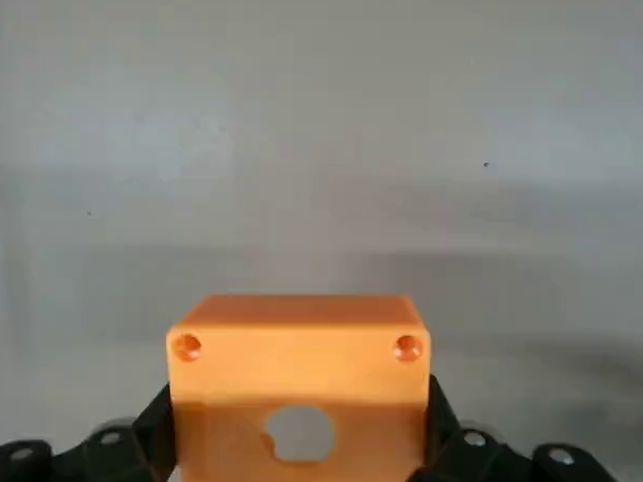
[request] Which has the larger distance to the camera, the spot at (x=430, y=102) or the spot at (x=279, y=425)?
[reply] The spot at (x=279, y=425).
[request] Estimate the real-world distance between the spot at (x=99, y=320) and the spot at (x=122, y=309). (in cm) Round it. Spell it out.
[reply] Two centimetres.
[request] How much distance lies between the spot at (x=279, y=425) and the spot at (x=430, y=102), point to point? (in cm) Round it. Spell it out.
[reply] Twenty-eight centimetres.
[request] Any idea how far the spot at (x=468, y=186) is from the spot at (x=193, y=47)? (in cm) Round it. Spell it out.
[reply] Twenty-two centimetres.
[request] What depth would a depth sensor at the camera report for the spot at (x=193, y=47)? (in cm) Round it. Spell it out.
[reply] Thirty centimetres.
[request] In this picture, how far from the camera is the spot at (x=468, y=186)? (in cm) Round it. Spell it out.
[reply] Thirty centimetres.
